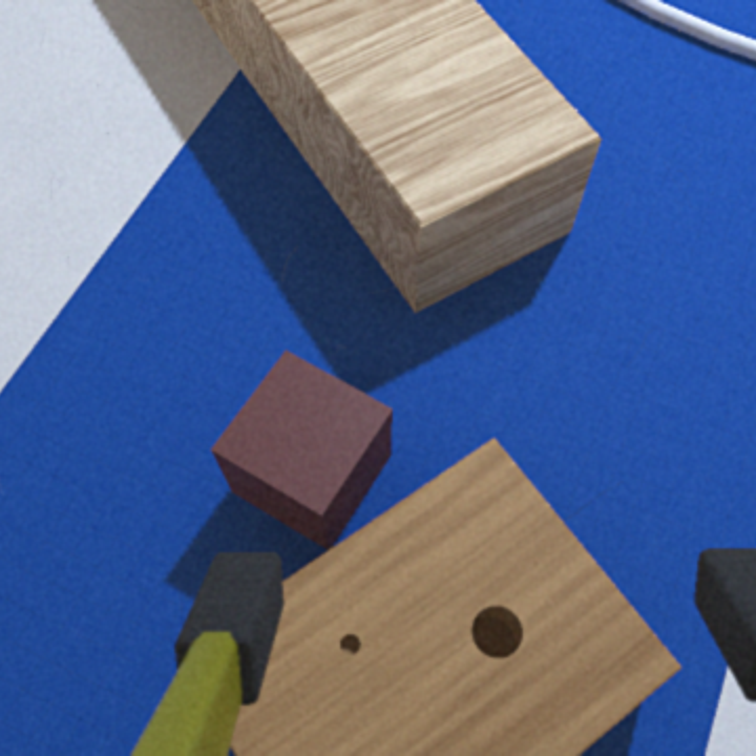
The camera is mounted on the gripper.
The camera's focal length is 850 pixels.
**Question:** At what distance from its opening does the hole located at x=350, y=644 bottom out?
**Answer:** 4 mm

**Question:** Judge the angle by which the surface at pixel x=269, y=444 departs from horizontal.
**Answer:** 0°

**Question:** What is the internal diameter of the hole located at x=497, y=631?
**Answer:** 13 mm

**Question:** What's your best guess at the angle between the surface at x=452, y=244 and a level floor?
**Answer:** 90°

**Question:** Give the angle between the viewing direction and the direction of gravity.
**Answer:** 26°

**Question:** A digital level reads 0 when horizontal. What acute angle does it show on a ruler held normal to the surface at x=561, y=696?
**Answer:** 90°

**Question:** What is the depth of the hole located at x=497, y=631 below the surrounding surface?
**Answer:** 14 mm

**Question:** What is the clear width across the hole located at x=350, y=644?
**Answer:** 5 mm

